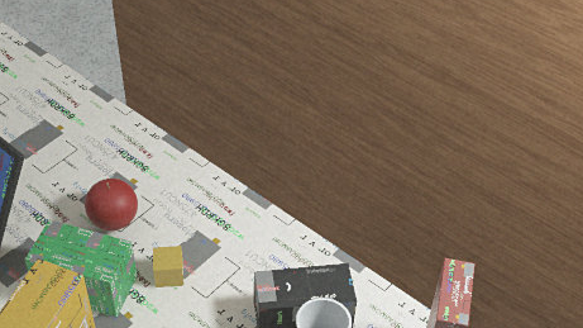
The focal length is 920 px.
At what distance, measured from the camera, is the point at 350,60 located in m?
1.561

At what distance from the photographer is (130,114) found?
4.835ft

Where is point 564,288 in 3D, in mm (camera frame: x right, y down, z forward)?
(445, 203, 1526)

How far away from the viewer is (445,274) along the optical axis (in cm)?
107.3

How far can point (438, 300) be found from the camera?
1061 mm

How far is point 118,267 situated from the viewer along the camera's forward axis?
1.167m

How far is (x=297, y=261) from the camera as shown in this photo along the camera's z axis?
4.208 feet

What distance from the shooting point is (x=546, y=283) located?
1547mm

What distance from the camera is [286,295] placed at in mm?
1155

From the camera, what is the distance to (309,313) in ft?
3.679
